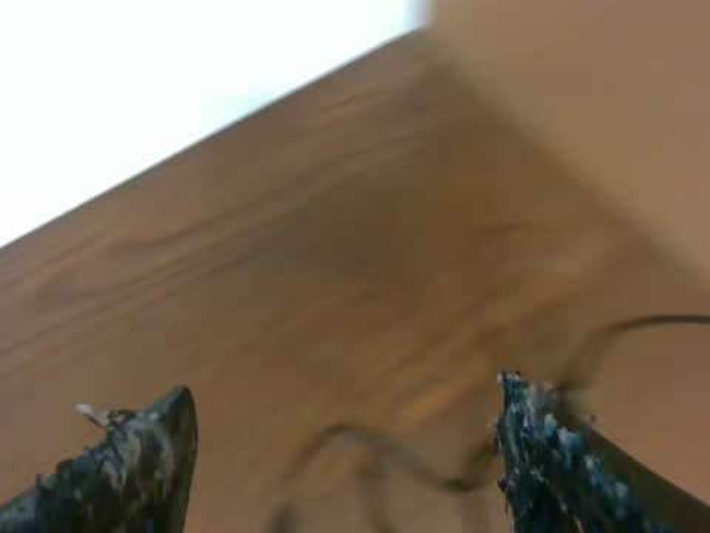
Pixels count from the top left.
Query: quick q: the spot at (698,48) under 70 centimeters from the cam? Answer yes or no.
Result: Yes
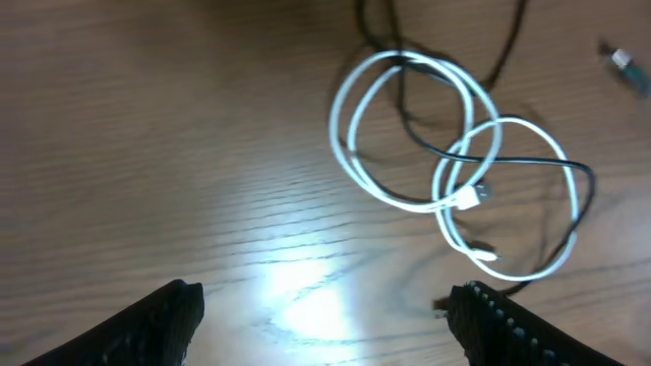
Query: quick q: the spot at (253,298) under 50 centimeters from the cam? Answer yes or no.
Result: Yes
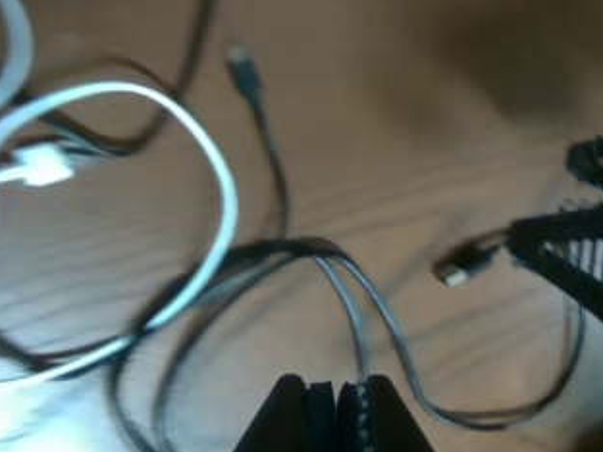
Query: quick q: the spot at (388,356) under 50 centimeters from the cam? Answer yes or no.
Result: Yes
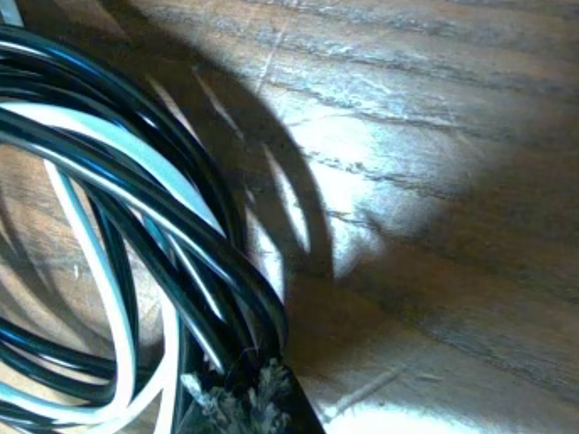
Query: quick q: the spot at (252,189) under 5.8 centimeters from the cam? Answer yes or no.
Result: No
